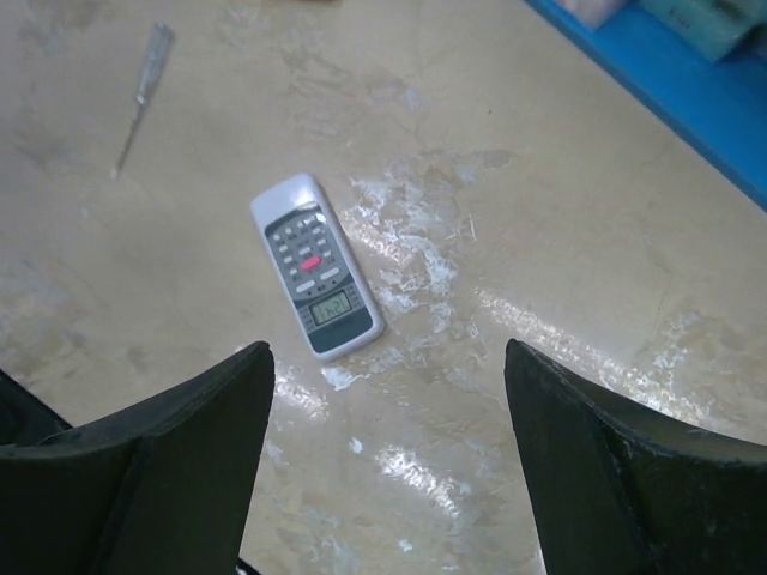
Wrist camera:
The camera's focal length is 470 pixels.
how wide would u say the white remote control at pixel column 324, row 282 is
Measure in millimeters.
53 millimeters or so.
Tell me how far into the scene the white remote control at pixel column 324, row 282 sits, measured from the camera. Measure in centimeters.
That's 32.4 centimeters.
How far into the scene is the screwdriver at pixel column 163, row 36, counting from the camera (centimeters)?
40.2 centimeters from the camera.
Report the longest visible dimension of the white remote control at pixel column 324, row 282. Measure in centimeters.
Estimated 13.3 centimeters.
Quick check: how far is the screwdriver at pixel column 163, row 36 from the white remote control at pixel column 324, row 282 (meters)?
Somewhere around 0.274 meters.
